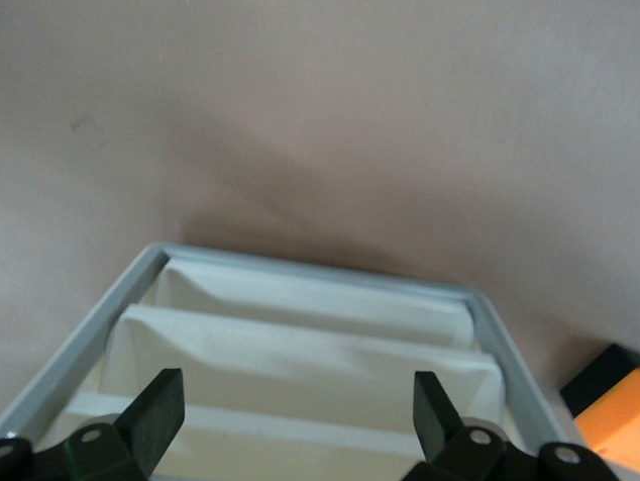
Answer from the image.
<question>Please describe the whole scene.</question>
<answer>A grey-rimmed object with white tiers or dividers inside it occupies the lower part of the view, against a plain beige surface marked by soft shadows. Two black gripper fingers with visible metallic fasteners reach in from the bottom edge. An orange and black object is partly visible at the right.</answer>
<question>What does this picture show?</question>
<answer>The picture shows a pale, grey-rimmed object with several white tiers or dividers against a plain beige surface, with black gripper fingers in the foreground.</answer>
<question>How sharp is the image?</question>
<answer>Somewhat soft and slightly blurry.</answer>
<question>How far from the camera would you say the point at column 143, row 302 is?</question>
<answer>28.4 centimetres</answer>
